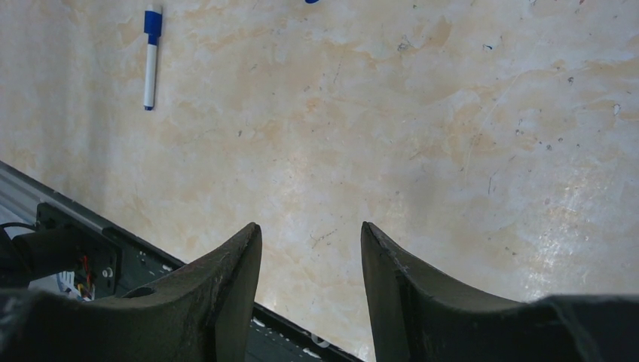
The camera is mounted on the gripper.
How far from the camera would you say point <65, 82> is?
445 millimeters
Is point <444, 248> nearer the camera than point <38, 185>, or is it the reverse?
Point <444, 248>
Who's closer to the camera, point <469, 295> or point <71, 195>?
Point <469, 295>
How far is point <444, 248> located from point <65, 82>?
522 millimeters
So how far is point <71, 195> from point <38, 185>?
95 millimeters
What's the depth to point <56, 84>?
455 millimeters
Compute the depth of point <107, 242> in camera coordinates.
429 millimeters
